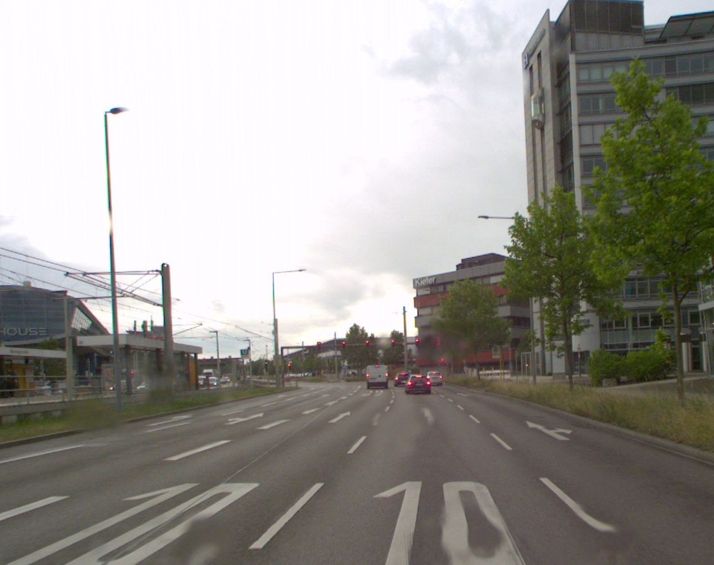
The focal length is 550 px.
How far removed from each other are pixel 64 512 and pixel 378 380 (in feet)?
150

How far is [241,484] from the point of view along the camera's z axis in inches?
308

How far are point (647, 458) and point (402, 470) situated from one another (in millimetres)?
4384

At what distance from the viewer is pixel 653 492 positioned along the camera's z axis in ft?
20.6

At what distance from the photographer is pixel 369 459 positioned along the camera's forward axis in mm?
9865

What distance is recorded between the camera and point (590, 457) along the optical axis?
9.33 meters

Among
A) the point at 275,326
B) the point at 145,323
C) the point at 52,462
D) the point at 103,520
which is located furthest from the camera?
the point at 145,323

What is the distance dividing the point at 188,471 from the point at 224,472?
77cm

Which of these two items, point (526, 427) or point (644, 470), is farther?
point (526, 427)

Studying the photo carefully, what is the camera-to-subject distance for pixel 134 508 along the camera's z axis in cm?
662

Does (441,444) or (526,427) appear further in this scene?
(526,427)

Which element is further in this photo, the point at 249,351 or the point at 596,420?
the point at 249,351

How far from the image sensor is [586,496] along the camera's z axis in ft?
20.6

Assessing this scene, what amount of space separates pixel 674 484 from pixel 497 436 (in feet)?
20.4

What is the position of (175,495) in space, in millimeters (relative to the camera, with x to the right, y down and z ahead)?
(-2388, 2814, 7312)

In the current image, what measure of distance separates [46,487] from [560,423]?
514 inches

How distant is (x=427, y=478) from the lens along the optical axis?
785cm

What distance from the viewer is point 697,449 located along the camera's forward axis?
352 inches

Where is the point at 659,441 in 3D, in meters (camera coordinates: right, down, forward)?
(6.44, 3.29, 10.61)

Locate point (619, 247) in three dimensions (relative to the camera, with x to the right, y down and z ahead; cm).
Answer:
(605, -81, 1220)

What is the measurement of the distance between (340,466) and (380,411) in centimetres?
1414

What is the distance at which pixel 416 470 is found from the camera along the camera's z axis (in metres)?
8.57

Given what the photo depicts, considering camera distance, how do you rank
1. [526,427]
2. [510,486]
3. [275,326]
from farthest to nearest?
[275,326], [526,427], [510,486]
